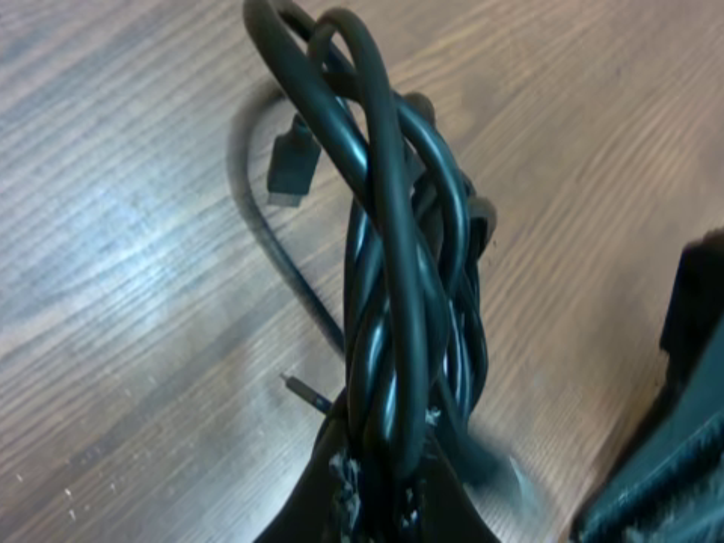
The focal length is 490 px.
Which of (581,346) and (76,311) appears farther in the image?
(581,346)

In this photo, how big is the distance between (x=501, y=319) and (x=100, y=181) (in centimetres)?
28.2

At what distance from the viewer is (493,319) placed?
370 millimetres

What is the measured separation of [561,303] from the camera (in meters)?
0.40

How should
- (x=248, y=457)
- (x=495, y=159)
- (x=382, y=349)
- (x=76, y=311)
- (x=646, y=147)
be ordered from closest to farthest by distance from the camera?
(x=382, y=349), (x=76, y=311), (x=248, y=457), (x=495, y=159), (x=646, y=147)

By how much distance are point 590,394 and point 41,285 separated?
39.3cm

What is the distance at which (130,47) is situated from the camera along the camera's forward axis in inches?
11.59

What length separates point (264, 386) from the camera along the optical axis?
0.30m

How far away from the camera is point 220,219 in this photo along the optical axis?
0.30 meters

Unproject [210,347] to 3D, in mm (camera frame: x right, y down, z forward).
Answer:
(-87, 44, 288)

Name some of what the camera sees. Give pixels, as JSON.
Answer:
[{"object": "cables", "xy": [397, 272]}]

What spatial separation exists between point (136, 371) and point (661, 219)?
47.0 cm

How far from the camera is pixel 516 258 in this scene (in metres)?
0.39

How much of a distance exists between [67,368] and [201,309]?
7.2 cm

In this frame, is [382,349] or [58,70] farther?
[58,70]

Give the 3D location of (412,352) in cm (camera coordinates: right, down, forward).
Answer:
(0.8, 1.3, 8.1)

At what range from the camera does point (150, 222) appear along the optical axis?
0.937 ft

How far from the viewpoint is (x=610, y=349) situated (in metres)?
0.41
